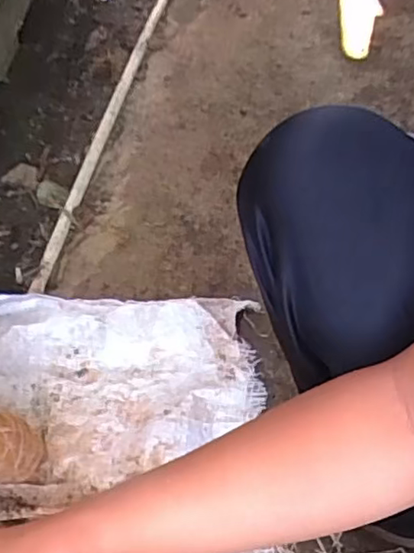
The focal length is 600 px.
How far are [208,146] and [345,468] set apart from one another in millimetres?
860

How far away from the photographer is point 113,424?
805 millimetres

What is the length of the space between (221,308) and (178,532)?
54.8 centimetres

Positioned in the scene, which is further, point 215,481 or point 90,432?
point 90,432

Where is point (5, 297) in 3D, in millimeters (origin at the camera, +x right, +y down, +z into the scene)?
(-297, 40, 961)

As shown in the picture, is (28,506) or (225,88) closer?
(28,506)

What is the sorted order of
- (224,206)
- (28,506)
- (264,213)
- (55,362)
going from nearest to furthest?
(264,213) → (28,506) → (55,362) → (224,206)

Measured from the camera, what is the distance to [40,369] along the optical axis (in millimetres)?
897

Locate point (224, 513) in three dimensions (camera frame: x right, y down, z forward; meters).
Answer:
(0.010, 0.152, 0.369)

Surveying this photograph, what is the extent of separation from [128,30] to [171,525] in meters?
1.175

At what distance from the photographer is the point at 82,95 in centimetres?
125.9

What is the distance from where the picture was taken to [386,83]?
118.9cm

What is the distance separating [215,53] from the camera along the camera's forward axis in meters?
1.271

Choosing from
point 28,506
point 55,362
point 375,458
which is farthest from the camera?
point 55,362

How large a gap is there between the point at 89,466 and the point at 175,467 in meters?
0.402

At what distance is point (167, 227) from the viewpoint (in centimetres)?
105.1

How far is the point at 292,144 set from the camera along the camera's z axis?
0.431m

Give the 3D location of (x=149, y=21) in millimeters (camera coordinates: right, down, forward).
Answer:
(-104, -487, 1353)

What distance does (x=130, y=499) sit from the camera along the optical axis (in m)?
0.380

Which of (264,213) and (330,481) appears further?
(264,213)

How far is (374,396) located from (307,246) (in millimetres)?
114

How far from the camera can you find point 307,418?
0.378m

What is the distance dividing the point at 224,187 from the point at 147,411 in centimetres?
43.7
